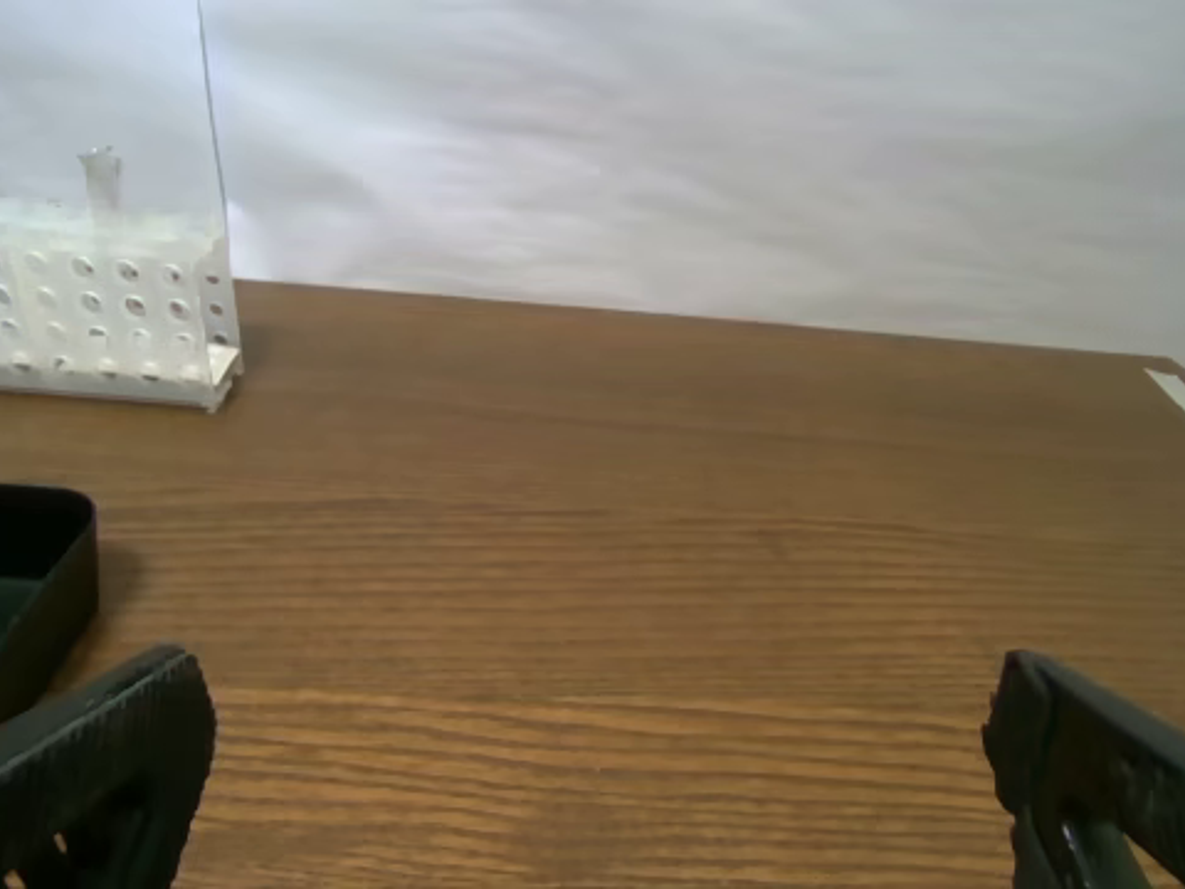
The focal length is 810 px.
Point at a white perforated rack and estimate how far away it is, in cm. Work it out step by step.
Location: (20, 297)
Edge pixels: (23, 388), (35, 208)
Span in pixels = √((35 − 23)² + (388 − 208)²) = 180 px
Real span ≈ 9.6 cm
Distance = focal length × real span / span in pixels = 810 × 9.6 / 180 = 43.2 cm
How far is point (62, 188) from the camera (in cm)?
56.2
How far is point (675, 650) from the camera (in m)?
0.339
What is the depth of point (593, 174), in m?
0.576
